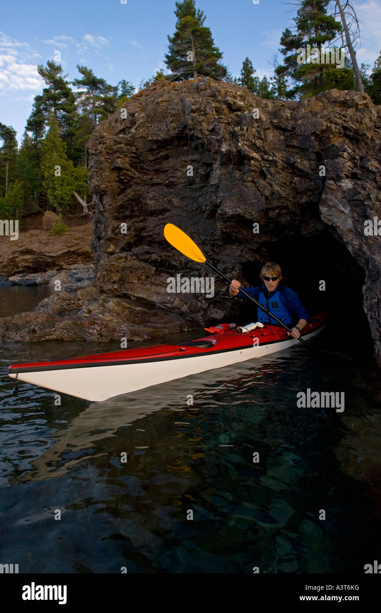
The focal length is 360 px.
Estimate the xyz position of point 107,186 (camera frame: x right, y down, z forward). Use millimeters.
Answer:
(-2345, -3396, 10289)

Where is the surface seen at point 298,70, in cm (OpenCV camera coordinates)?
(602, -1314, 2019)

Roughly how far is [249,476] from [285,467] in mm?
378

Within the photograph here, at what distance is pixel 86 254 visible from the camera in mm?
28422

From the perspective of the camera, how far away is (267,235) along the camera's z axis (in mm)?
8766

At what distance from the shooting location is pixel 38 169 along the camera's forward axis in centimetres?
4259

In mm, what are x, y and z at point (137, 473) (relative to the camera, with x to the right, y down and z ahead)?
(-463, 1466, 3188)

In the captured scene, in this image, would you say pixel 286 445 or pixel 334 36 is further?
pixel 334 36

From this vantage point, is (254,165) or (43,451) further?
(254,165)

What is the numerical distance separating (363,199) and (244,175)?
2588mm

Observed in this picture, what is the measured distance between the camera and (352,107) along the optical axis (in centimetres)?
789

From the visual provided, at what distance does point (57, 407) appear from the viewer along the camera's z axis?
4.71 meters

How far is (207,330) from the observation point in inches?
269

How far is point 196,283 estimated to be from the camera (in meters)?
10.0

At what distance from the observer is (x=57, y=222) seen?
108 feet

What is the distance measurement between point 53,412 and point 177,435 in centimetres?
168

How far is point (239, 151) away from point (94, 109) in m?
37.1

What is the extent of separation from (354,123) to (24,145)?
48151 mm

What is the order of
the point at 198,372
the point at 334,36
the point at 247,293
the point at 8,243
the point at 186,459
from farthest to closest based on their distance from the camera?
the point at 8,243
the point at 334,36
the point at 247,293
the point at 198,372
the point at 186,459

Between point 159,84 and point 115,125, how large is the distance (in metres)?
1.72

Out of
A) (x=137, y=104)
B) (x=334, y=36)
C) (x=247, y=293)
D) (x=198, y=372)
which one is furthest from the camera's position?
(x=334, y=36)

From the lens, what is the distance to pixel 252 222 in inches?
332

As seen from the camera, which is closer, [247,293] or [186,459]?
[186,459]
